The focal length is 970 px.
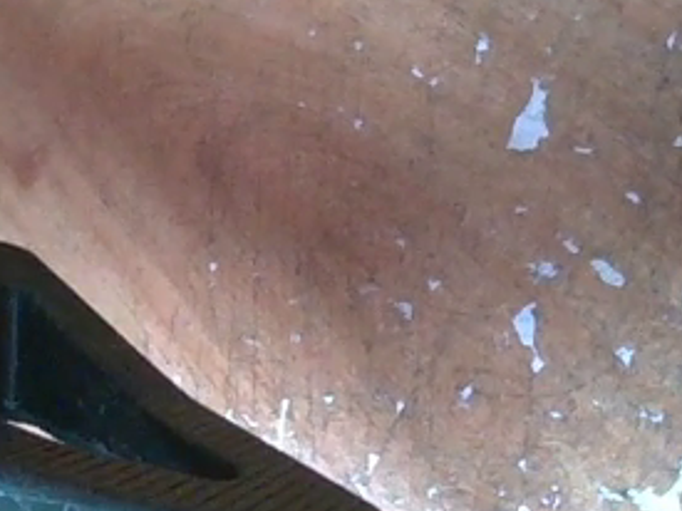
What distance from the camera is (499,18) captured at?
261 millimetres

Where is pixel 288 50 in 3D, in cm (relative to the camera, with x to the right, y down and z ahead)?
(-1.6, -5.9, 28.8)

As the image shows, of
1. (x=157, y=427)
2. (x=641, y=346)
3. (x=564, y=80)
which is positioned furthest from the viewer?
(x=564, y=80)

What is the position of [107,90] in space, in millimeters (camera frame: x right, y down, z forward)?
(-77, -54, 318)

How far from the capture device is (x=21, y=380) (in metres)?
0.12

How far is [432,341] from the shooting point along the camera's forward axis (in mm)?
251

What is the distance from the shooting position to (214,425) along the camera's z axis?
0.349 feet

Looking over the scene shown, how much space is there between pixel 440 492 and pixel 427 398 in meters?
0.02

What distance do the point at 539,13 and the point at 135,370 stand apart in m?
0.18

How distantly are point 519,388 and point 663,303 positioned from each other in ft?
0.12

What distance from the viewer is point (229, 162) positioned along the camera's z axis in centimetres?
29.0

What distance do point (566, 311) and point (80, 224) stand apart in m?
0.16

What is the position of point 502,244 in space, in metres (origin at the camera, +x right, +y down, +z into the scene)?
(0.040, -0.002, 0.248)

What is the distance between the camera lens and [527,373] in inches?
9.38

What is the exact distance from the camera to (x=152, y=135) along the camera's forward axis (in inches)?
12.02

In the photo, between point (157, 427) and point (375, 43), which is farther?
point (375, 43)

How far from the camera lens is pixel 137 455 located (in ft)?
0.36

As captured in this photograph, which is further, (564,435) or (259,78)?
(259,78)

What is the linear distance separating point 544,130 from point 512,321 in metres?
0.05

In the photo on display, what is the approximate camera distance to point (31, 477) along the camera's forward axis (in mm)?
81

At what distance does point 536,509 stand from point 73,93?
203mm

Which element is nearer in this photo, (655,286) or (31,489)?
(31,489)

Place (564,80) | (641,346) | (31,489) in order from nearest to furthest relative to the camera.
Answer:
(31,489), (641,346), (564,80)
